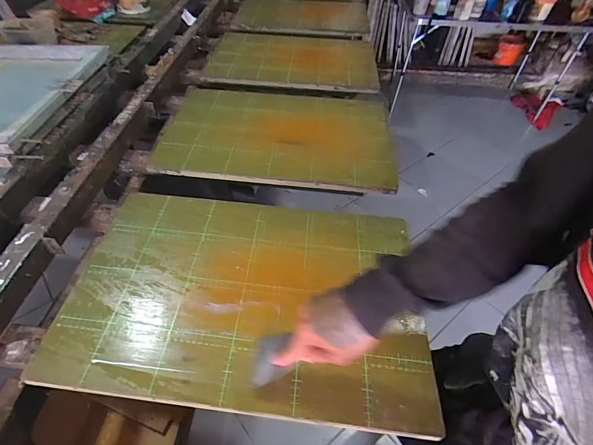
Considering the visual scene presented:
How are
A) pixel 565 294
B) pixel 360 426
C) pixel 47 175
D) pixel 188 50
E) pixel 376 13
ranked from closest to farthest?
pixel 565 294, pixel 360 426, pixel 47 175, pixel 188 50, pixel 376 13

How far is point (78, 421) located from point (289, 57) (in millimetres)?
1271

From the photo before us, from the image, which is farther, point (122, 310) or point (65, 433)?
point (65, 433)

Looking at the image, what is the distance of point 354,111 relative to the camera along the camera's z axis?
40.09 inches

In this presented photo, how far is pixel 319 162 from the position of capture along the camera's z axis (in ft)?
2.75

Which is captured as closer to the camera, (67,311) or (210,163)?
(67,311)

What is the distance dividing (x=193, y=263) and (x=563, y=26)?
247.8cm

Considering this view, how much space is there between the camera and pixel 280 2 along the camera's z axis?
1.55 meters

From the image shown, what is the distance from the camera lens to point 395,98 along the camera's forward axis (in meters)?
2.45

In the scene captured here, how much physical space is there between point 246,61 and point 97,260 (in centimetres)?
82.8

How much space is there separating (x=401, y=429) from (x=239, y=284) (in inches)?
12.59

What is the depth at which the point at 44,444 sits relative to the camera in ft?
2.84

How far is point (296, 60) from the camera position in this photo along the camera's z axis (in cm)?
110.7

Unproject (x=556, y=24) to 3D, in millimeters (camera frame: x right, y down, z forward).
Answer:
(1461, -1119, 2048)

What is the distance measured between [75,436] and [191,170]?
0.81 meters

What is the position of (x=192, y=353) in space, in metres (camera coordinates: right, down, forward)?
(-0.160, 0.200, 0.512)

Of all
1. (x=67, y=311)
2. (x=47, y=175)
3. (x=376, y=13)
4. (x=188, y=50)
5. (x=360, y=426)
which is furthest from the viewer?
(x=376, y=13)

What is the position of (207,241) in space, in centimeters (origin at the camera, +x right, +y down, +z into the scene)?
(-17.5, 3.8, 65.3)

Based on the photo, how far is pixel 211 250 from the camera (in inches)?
25.21

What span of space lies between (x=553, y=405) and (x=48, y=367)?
599 millimetres

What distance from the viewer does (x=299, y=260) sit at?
637 mm

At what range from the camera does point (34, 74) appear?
0.87 metres
